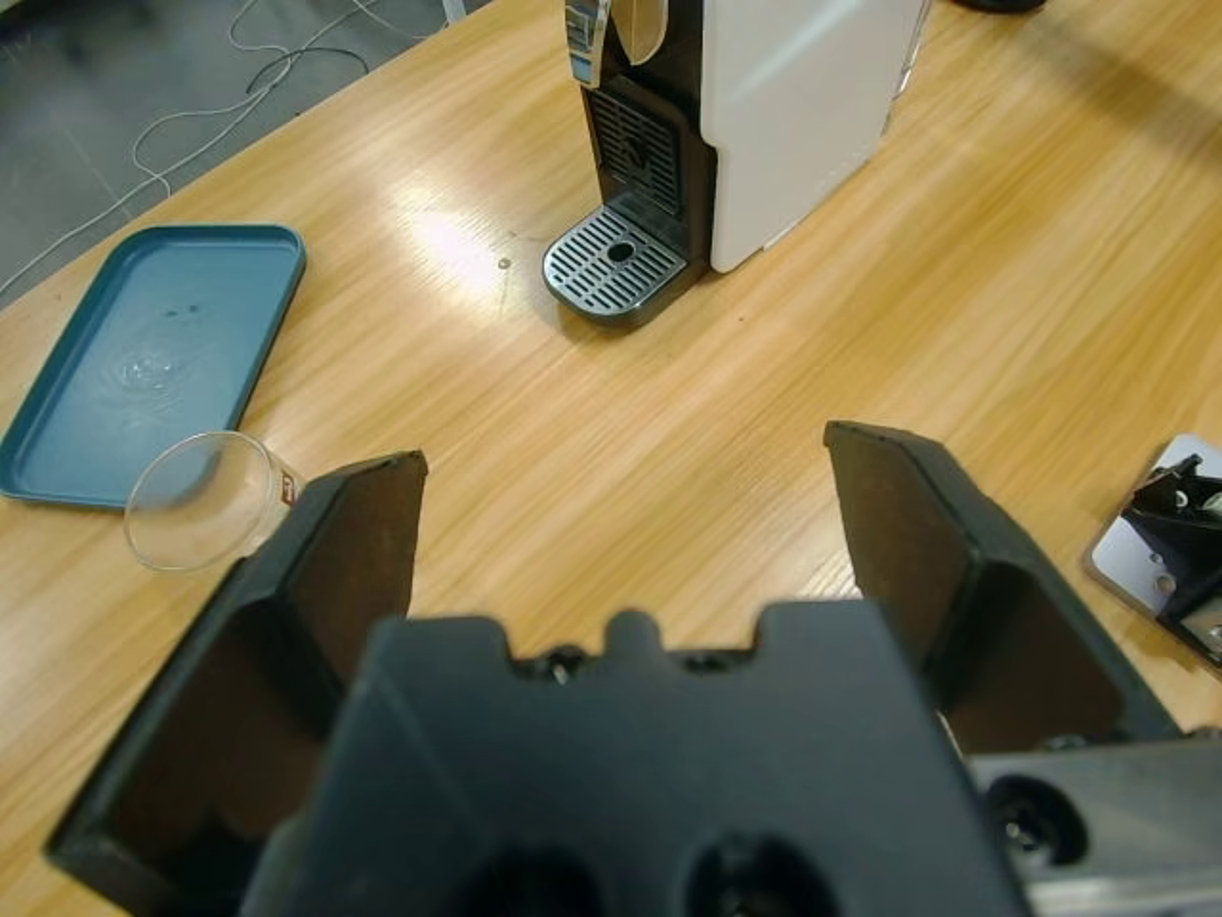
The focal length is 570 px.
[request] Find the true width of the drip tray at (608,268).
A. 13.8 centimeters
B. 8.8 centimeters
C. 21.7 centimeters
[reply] B
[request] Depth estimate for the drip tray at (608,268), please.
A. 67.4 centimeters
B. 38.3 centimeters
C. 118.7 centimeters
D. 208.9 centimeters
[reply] B
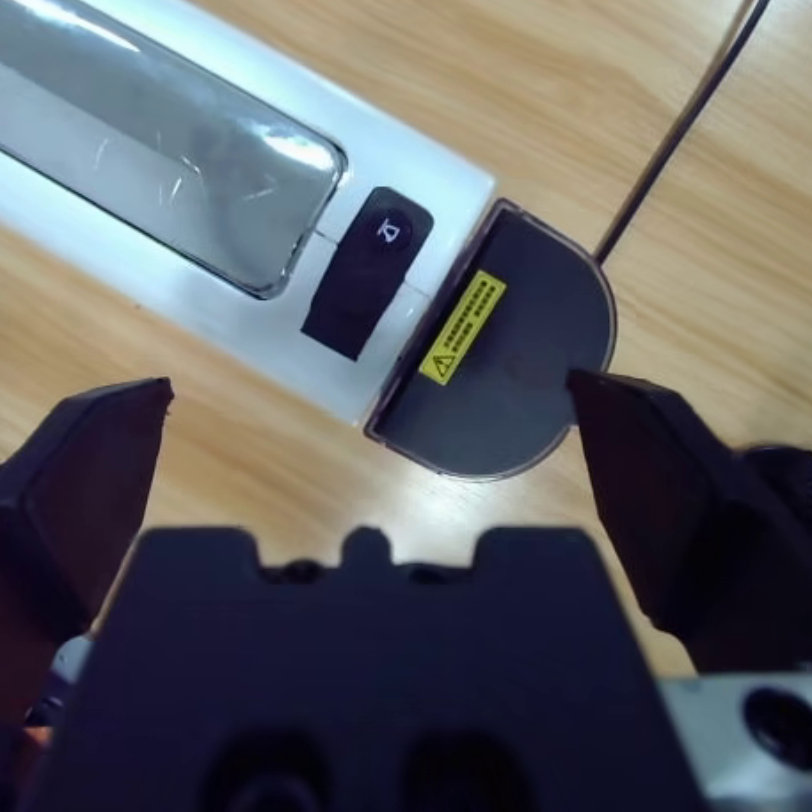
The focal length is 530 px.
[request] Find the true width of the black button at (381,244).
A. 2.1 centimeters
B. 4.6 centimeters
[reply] A
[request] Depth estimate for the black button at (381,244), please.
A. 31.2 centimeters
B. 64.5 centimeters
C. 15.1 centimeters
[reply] C
